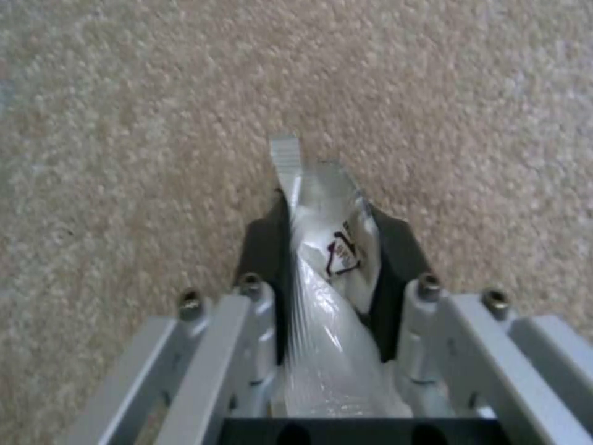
The estimated depth of point (194, 250) from the camera is 4.1 inches.
In camera coordinates, point (259, 73) has a depth of 4.6 inches.
The distance from the camera to point (163, 146) comes out to 4.4 inches.
From the viewpoint of this photo, point (435, 235) is 4.3 inches away.
